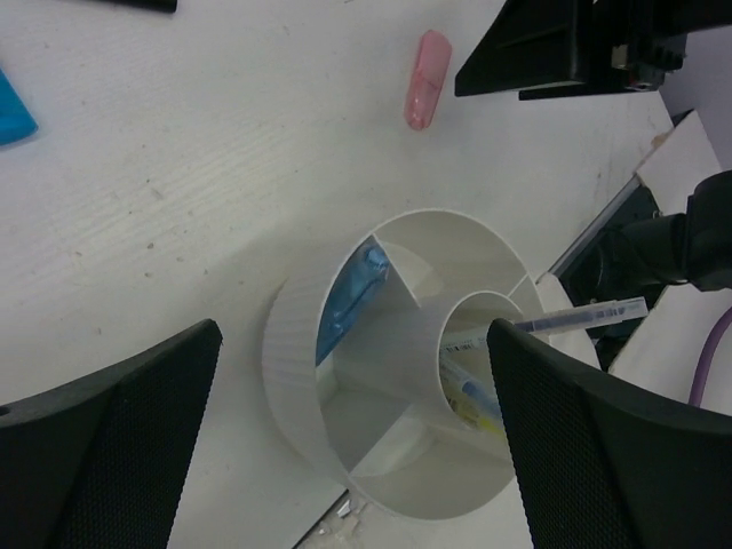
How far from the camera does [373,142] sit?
1.061 ft

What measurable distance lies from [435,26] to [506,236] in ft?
0.609

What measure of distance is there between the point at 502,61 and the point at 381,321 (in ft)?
0.511

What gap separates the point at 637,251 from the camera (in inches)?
16.37

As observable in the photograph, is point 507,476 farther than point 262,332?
No

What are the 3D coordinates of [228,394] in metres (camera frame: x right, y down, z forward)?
(-0.082, 0.065, 0.250)

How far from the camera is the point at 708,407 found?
527 mm

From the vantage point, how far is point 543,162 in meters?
0.424

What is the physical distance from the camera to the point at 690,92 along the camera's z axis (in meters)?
0.586

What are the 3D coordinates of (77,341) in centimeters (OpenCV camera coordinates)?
(-14.5, 3.1, 21.6)

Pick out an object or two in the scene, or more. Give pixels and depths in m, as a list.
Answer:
- blue highlighter (355, 291): 0.197 m
- white divided dish (291, 355): 0.198 m
- yellow-and-blue pen (479, 395): 0.179 m
- grey pen (583, 317): 0.177 m

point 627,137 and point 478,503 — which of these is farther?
point 627,137

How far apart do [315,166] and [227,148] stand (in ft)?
0.188

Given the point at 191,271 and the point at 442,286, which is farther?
the point at 442,286

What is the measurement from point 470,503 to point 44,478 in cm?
19.2

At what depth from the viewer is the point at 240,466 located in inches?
9.80

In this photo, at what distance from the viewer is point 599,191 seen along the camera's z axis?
46.8cm

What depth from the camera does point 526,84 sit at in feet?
0.758
